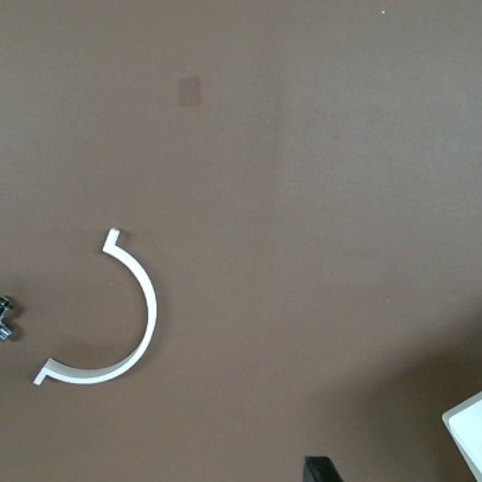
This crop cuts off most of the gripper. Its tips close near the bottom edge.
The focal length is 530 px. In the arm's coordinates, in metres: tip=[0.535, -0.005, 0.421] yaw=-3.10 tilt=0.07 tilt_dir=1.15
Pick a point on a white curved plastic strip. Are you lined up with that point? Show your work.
White curved plastic strip: at (83, 376)
Spot straight below the gripper: (185, 268)
Error right in the image ≈ -0.116 m
Error up in the image ≈ -0.119 m
Image right, in the arm's axes = (cos(yaw), sin(yaw)) = (cos(-3.10), sin(-3.10)) = (-0.999, -0.042)
Image up, in the arm's axes = (-sin(yaw), cos(yaw)) = (0.042, -0.999)
Move = error right · image right + error up · image up = -0.116 · (-0.999, -0.042) + (-0.119) · (0.042, -0.999) = (0.111, 0.124) m
Target = tip + move = (0.535, -0.005) + (0.111, 0.124) = (0.646, 0.119) m
Distance to move = √(0.111² + 0.124²) = 0.166 m
Lined up (within 0.02 m)? 0.166 ≥ 0.02, so no
